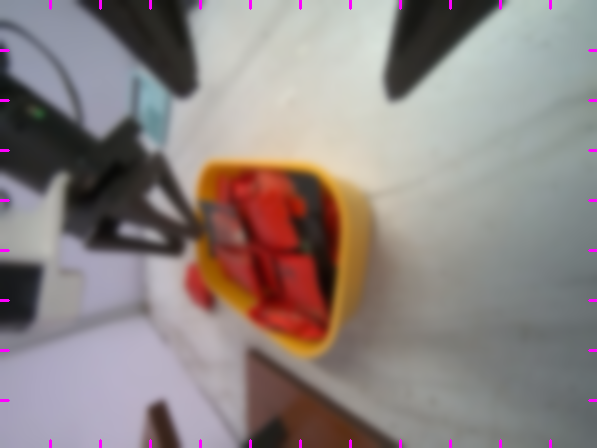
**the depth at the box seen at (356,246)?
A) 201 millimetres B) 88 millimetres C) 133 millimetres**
A

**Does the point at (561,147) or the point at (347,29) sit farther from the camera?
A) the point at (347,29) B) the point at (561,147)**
A

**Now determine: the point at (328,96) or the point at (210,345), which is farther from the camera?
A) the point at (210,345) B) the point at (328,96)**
A

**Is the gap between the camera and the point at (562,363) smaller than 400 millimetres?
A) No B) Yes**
B

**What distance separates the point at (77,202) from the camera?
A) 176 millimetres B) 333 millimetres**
A

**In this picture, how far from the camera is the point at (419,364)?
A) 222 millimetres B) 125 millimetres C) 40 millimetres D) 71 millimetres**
A

